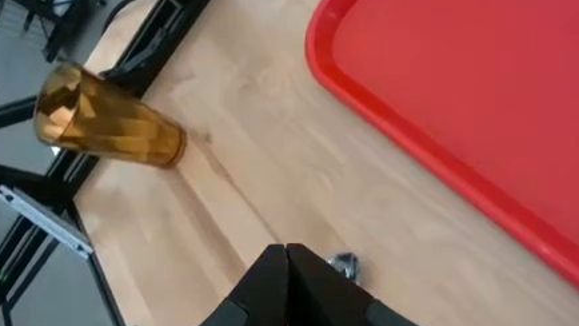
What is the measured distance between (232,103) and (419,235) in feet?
0.848

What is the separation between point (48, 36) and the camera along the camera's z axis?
2434mm

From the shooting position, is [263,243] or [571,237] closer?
[571,237]

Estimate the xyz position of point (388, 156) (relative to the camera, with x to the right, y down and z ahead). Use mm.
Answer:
(84, -5, 387)

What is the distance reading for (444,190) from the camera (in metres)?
0.354

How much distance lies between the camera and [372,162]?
39.3cm

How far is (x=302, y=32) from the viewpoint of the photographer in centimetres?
47.4

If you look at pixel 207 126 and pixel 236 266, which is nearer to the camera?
pixel 236 266

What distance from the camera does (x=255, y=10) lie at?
522 millimetres

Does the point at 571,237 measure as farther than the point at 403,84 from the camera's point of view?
No

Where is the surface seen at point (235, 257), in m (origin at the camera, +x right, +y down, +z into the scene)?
(-0.058, 0.099, 0.446)

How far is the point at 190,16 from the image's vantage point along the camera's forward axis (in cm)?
56.9

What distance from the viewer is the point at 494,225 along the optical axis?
0.329 meters

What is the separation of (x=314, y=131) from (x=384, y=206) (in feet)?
0.345

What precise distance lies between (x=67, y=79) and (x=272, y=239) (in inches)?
10.44

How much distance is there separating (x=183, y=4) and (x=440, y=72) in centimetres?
35.0

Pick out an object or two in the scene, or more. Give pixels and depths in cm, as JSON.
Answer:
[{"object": "cup", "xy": [108, 123], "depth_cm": 43.5}, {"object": "tray", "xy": [506, 78], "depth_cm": 35.0}]

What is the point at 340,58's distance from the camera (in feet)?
1.430
